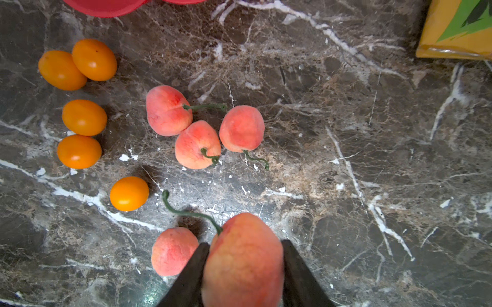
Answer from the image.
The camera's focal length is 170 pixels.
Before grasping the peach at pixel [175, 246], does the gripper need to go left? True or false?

true

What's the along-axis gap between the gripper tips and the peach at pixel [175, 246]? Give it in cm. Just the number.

5

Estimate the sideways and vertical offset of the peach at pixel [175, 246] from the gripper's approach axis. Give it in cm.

left 7 / down 6

